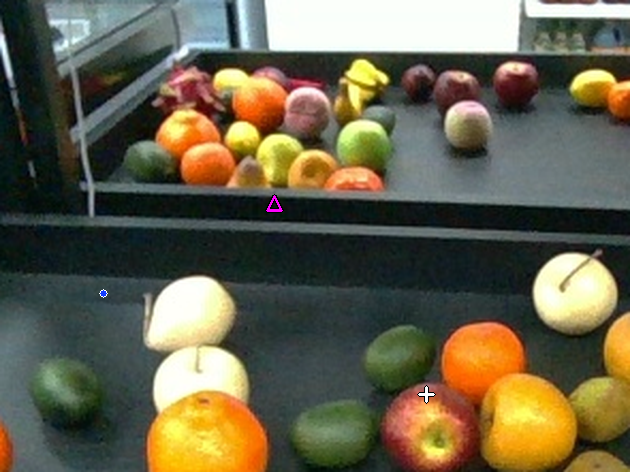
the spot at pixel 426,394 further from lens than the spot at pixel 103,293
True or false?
false
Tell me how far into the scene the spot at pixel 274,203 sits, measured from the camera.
109.5 cm
